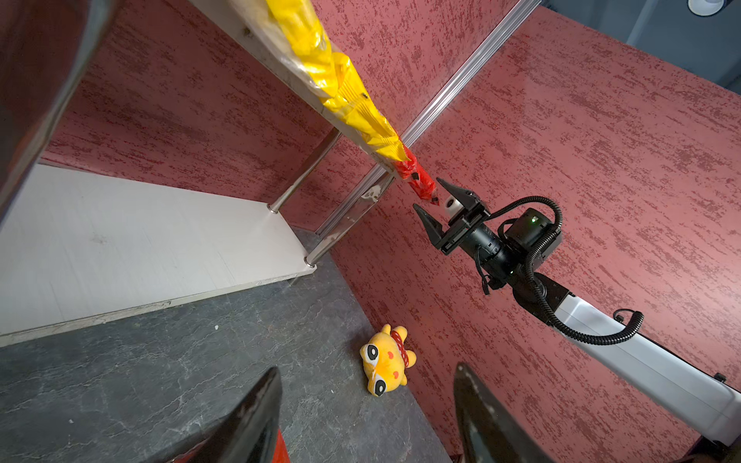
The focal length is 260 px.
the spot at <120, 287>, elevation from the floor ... 6.7 centimeters
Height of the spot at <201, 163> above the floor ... 7.2 centimeters
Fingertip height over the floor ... 29.7 centimeters
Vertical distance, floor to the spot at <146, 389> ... 0.0 centimeters
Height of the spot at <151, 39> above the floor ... 22.4 centimeters
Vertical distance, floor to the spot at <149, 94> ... 15.1 centimeters
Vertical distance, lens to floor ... 35.5 centimeters
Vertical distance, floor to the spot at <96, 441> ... 0.0 centimeters
